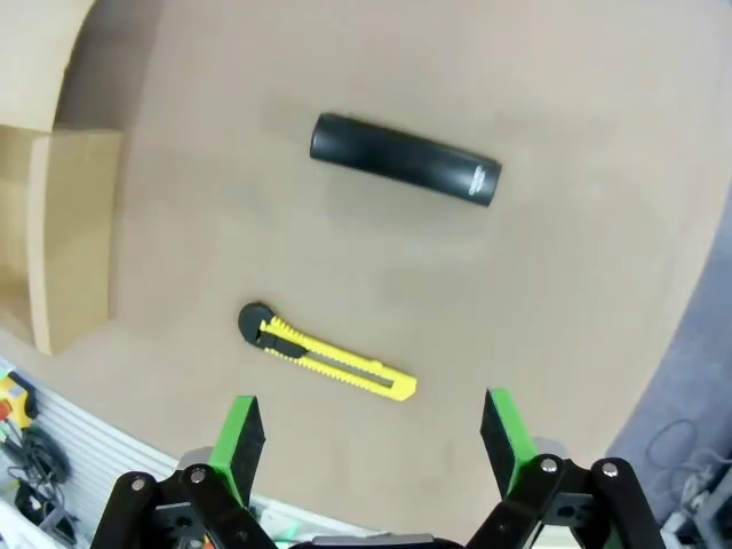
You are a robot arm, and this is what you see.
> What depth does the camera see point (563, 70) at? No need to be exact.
approx. 234 millimeters
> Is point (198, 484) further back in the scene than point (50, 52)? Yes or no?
no
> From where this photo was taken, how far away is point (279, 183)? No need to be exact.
approx. 286 millimeters
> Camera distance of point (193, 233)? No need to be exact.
approx. 306 millimeters
